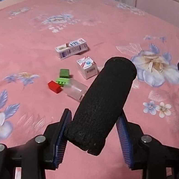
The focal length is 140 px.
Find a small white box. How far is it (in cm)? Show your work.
Location: (87, 67)
Opposite edges: (82, 57), (92, 76)
Size in pixels = sqrt((92 - 82)**2 + (76 - 57)**2) = 21 px
Actual size ~ 6.9 cm
Distance = focal length * actual size / size in pixels = 140 * 6.9 / 21 = 46.0 cm
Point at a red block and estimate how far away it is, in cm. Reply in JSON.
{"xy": [54, 86], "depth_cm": 40.3}
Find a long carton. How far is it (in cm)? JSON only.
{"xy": [72, 48], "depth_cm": 51.8}
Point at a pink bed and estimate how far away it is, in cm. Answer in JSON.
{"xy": [25, 54], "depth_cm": 56.1}
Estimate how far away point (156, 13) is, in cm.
158.1
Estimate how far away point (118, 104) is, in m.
0.10
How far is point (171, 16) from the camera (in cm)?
138.8
